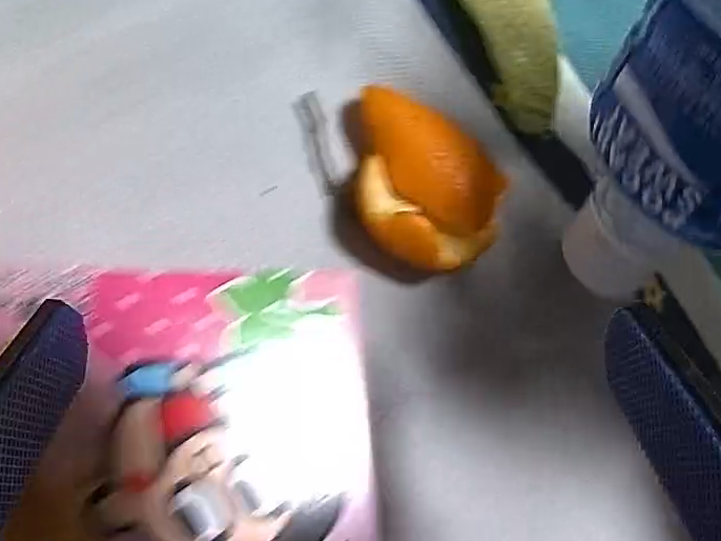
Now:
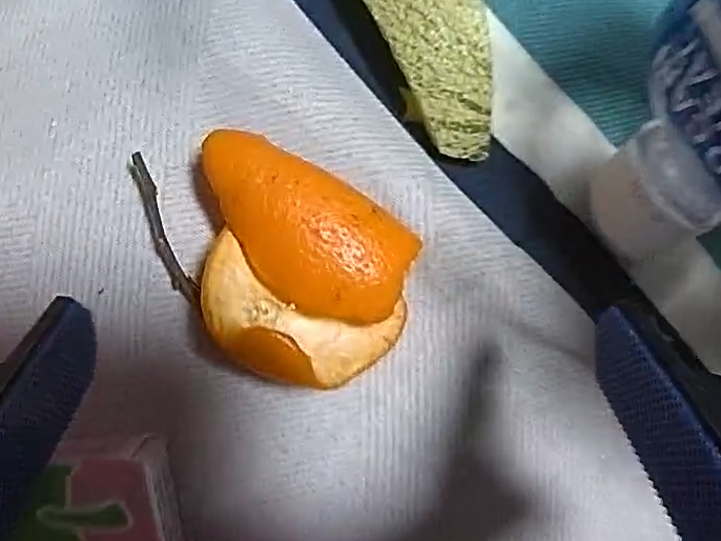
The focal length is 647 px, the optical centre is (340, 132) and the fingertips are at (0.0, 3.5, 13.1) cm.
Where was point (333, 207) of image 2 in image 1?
[453, 145]
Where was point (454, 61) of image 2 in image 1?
[535, 65]
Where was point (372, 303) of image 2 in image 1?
[473, 217]
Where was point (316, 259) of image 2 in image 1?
[439, 178]
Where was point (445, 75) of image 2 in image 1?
[528, 73]
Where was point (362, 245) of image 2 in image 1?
[469, 174]
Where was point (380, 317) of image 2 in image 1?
[479, 227]
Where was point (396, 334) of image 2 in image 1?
[489, 242]
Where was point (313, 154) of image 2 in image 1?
[439, 111]
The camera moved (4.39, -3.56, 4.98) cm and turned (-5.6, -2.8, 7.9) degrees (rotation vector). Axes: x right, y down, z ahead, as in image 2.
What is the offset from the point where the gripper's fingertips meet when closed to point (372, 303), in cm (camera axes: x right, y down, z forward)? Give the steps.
Match in image 1: (473, 217)
Lens distortion: small
With the camera's turn undone = (473, 217) rotated by (5.6, 2.8, -7.9) degrees = (511, 133)
Parallax in y = 133 − 303 = -170 px
Pixels from centre = 133 − 132 = 1 px
Depth = (focal length × move down − pixels from centre × move ahead) / parallax = (647 × (-3.56) − 1 × 4.98) / (-170) = (-2303.32 − 4.98) / (-170) = -2308.3 / (-170) = 13.6 cm
Right of the camera = (x − centre x) × depth / focal length = (372 − 340) × 13.6 / 647 = 0.7 cm
Down from the camera = (y − centre y) × depth / focal length = (303 − 132) × 13.6 / 647 = 3.6 cm
Offset = (right, down, depth) − fingertips = (0.7, 3.6, 13.6) − (0.0, 3.5, 13.1) = (0.7, 0.1, 0.5) cm
Between the fingers? yes
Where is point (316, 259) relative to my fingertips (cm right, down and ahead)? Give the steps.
Match in image 1: (439, 178)
Lens distortion: small
With the camera's turn undone = (439, 178) rotated by (5.6, 2.8, -7.9) degrees = (472, 99)
Parallax in y = 99 − 259 = -160 px
Pixels from centre = 99 − 132 = -33 px
Depth = (focal length × move down − pixels from centre × move ahead) / parallax = (647 × (-3.56) − (-33) × 4.98) / (-160) = (-2303.32 − (-164.34)) / (-160) = -2138.98 / (-160) = 13.4 cm
Right of the camera = (x − centre x) × depth / focal length = (316 − 340) × 13.4 / 647 = -0.5 cm
Down from the camera = (y − centre y) × depth / focal length = (259 − 132) × 13.4 / 647 = 2.6 cm
Offset = (right, down, depth) − fingertips = (-0.5, 2.6, 13.4) − (0.0, 3.5, 13.1) = (-0.5, -0.9, 0.3) cm
Between the fingers? maybe
